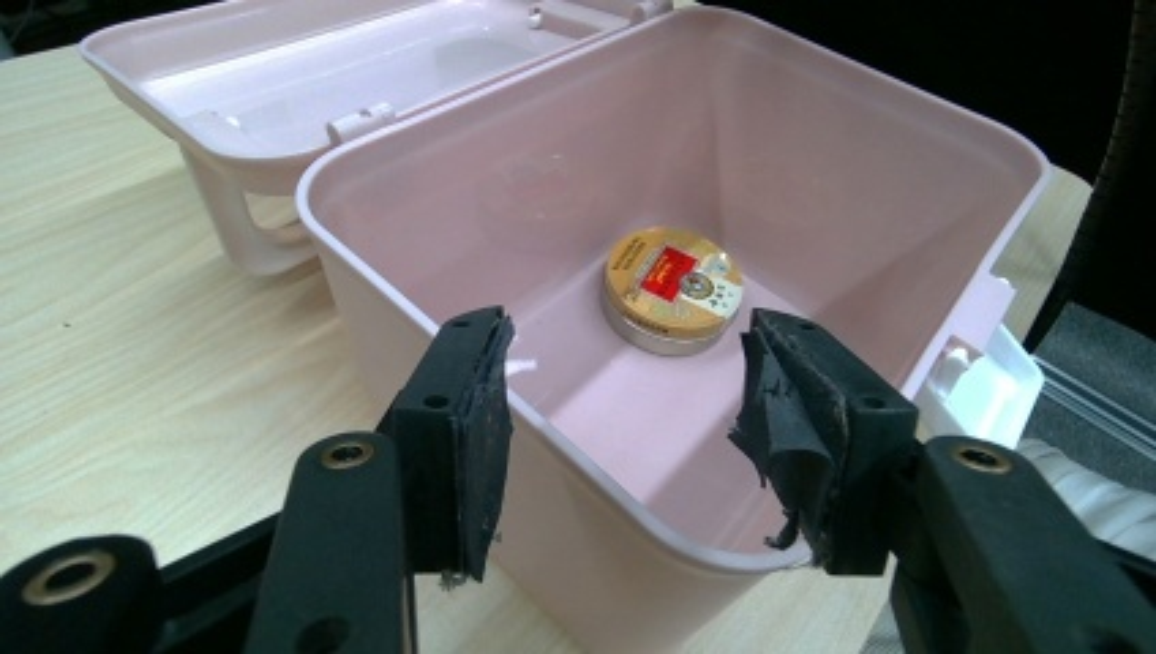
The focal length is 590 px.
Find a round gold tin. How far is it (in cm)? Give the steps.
Pixel: (672, 279)
Edge pixels: (603, 290), (740, 290)
Span in pixels = 740 - 603 = 137 px
Real span ≈ 6.8 cm
Depth = focal length · real span / span in pixels = 590 · 6.8 / 137 = 29.3 cm
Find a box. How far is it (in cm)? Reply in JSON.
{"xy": [688, 121], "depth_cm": 29.4}
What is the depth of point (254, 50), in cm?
28.5
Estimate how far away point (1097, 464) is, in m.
1.09
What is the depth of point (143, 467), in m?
0.23
